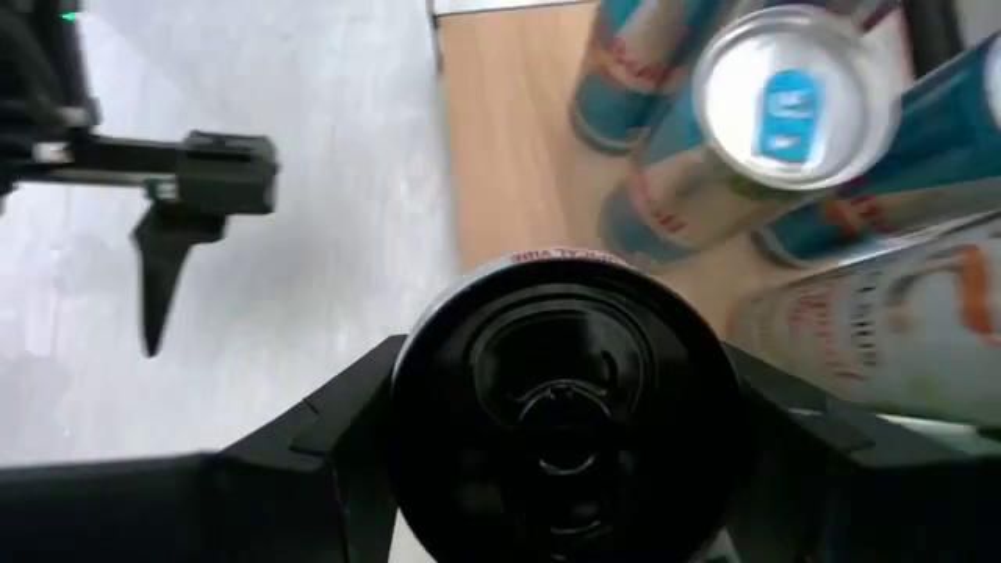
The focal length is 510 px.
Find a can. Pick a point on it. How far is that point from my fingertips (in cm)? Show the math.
Where the fingertips would meet: at (548, 368), depth ≈ 10.9 cm
Can: at (563, 405), depth ≈ 8.1 cm
Forward = object depth − fingertip depth = 8.1 − 10.9 = -2.8 cm
Right of the fingertips ≈ 0.0 cm
Down from the fingertips ≈ 0.1 cm
Distance = √(forward² + right² + down²) = √((-2.8)² + 0.0² + 0.1²) = 2.8 cm
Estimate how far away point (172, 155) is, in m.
0.179
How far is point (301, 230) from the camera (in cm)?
31.6
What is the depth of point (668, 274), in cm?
26.1
